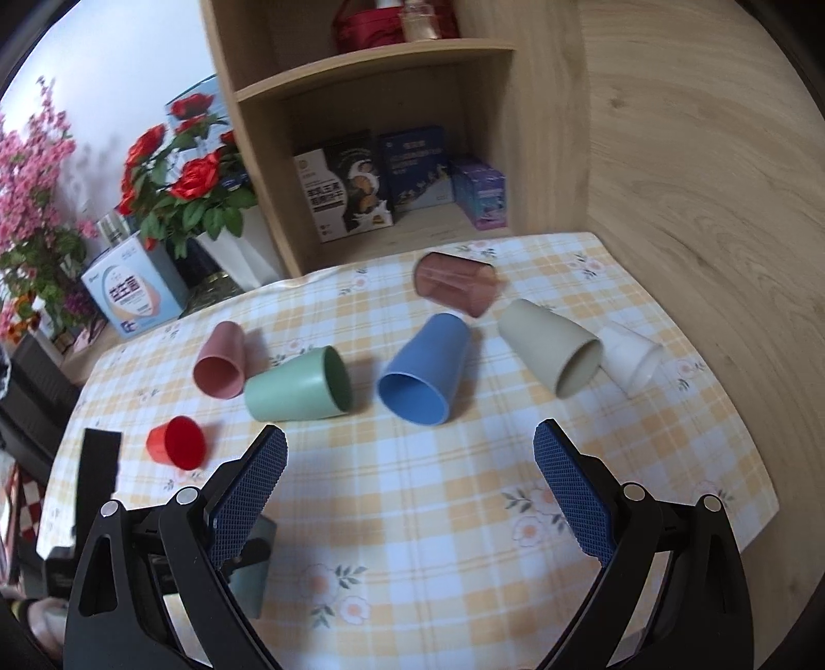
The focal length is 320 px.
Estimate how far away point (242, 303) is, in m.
0.527
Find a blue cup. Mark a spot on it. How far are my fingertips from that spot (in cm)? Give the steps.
Where the fingertips would meet: at (409, 430), depth ≈ 12.9 cm
Blue cup: at (422, 396), depth ≈ 31.5 cm
Forward = object depth - fingertip depth = 31.5 - 12.9 = 18.6 cm
Right of the fingertips ≈ 1.4 cm
Down from the fingertips ≈ 1.7 cm
Total distance = sqrt(forward^2 + right^2 + down^2) = sqrt(18.6^2 + 1.4^2 + 1.7^2) = 18.7 cm
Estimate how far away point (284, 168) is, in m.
0.498
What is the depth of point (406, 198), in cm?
71.8
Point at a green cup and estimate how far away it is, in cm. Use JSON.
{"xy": [310, 387], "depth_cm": 28.5}
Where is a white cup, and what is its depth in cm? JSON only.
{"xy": [631, 359], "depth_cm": 25.0}
